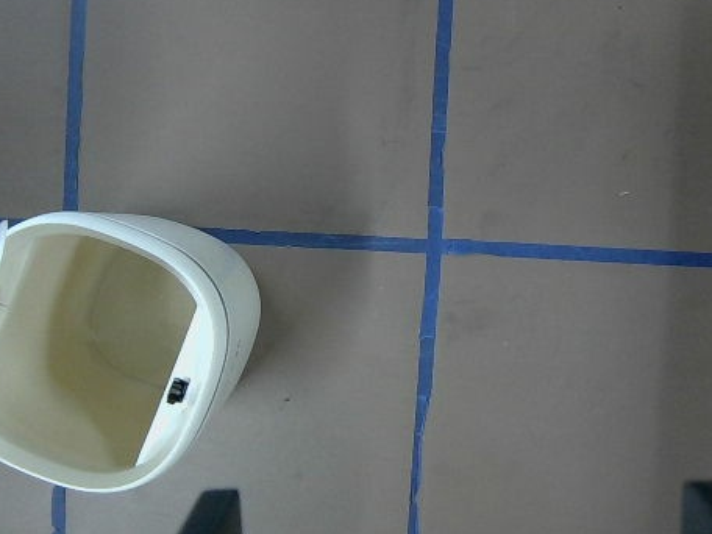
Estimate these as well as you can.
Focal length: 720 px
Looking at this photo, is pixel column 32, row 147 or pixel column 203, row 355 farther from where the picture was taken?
Pixel column 32, row 147
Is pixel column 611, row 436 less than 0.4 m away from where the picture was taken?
No
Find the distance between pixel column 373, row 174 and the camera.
0.48 m
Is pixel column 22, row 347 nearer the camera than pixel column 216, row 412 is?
Yes
